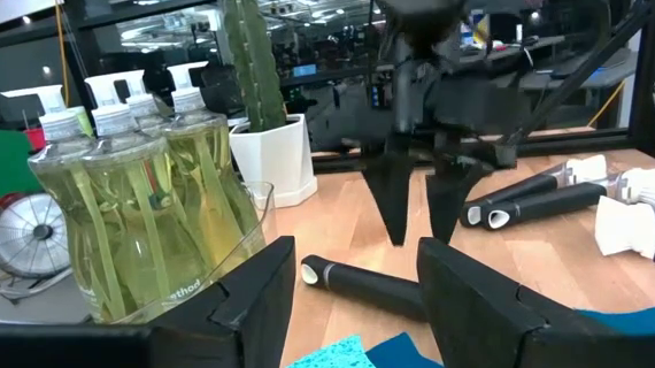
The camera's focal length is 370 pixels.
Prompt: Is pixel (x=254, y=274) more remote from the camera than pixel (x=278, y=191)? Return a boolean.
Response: false

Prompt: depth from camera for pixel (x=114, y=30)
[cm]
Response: 369.7 centimetres

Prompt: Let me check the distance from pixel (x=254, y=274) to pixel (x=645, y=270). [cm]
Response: 43.6 centimetres

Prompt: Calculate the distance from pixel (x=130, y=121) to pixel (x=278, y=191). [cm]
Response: 37.3 centimetres

